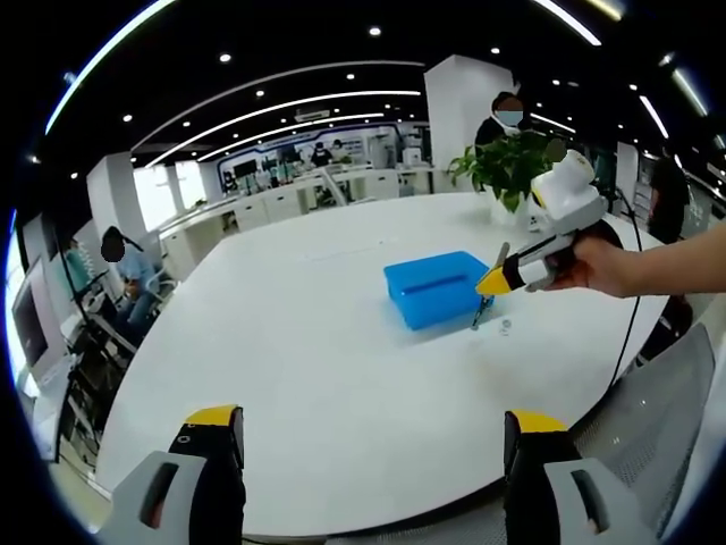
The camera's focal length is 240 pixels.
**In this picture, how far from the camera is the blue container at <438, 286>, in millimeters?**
roughly 433 mm

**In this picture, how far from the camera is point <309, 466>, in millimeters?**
roughly 194 mm

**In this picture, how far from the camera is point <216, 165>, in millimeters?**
roughly 4871 mm

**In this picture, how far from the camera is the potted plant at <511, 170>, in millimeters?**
roughly 518 mm

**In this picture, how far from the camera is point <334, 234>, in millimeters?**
roughly 765 mm

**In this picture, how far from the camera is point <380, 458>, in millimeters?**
roughly 199 mm

